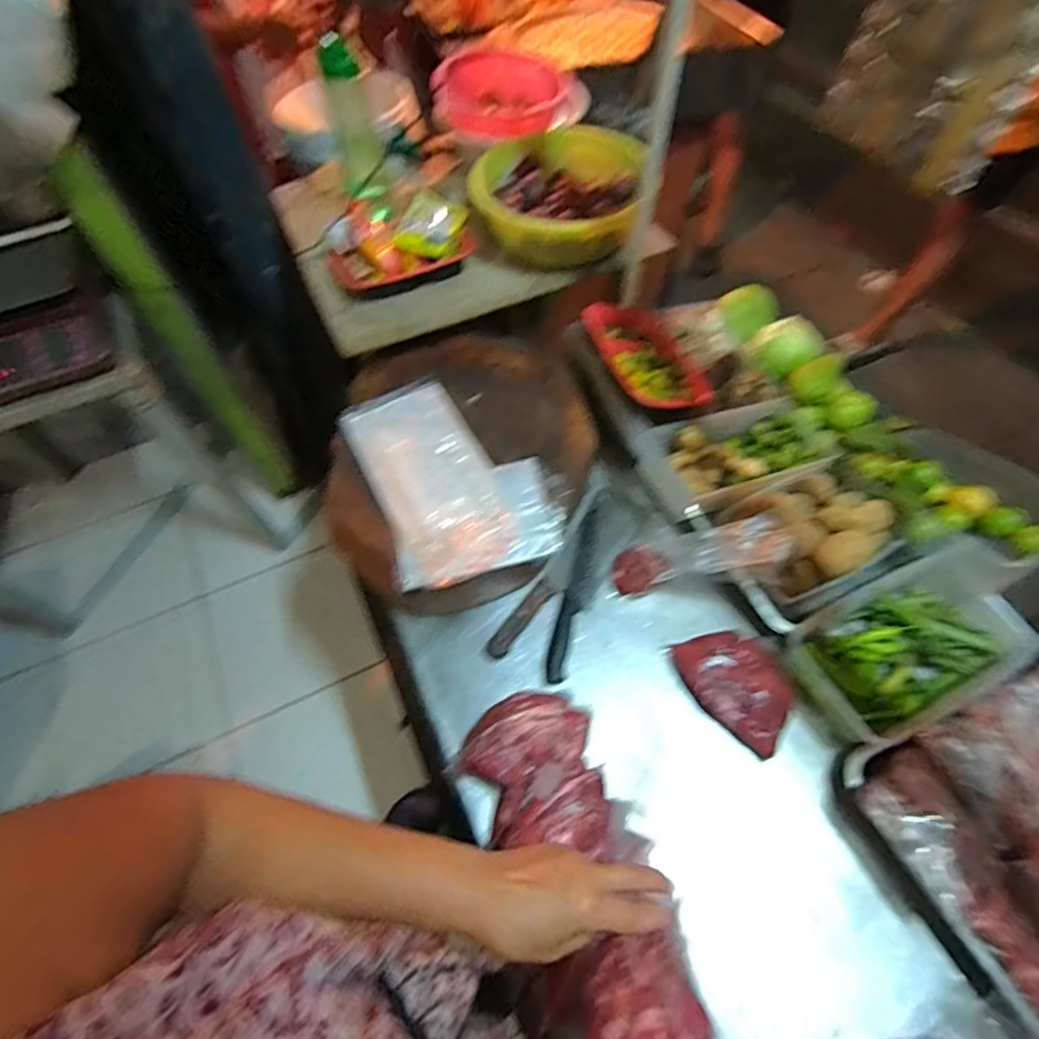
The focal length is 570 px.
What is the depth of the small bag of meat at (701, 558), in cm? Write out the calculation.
Edge pixels: (611, 574), (789, 535)
Real size across the line of sight ≈ 24.8 cm
Size in the image = √((789 - 611)² + (574 - 535)²) = 182 px
Depth = focal length · real size / size in the image = 570 · 24.8 / 182 = 77.7 cm
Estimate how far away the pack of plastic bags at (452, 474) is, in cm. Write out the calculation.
Edge pixels: (421, 381), (494, 571)
Real size across the line of sight ≈ 28.5 cm
Size in the image = √((494 - 421)² + (571 - 381)²) = 204 px
Depth = focal length · real size / size in the image = 570 · 28.5 / 204 = 79.6 cm
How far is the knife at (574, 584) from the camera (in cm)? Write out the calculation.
Edge pixels: (596, 505), (551, 685)
Real size across the line of sight ≈ 26.6 cm
Size in the image = √((596 - 551)² + (685 - 505)²) = 186 px
Depth = focal length · real size / size in the image = 570 · 26.6 / 186 = 81.5 cm
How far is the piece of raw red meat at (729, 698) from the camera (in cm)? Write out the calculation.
Edge pixels: (669, 649), (777, 746)
Real size across the line of sight ≈ 18.5 cm
Size in the image = √((777 - 669)² + (746 - 649)²) = 145 px
Depth = focal length · real size / size in the image = 570 · 18.5 / 145 = 72.7 cm
